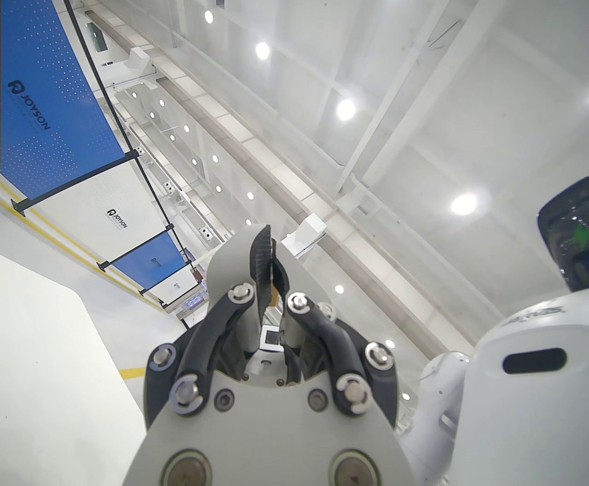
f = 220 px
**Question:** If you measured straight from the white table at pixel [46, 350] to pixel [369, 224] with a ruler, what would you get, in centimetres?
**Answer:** Around 534.5 cm.

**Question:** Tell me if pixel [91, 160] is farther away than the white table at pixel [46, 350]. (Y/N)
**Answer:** Y.

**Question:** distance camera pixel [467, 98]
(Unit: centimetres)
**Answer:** Around 269.4 cm.

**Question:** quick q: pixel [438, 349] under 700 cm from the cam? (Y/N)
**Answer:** Y.

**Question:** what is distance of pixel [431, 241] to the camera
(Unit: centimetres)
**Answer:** Around 423.1 cm.

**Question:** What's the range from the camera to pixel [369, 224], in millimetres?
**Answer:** Around 5029 mm.

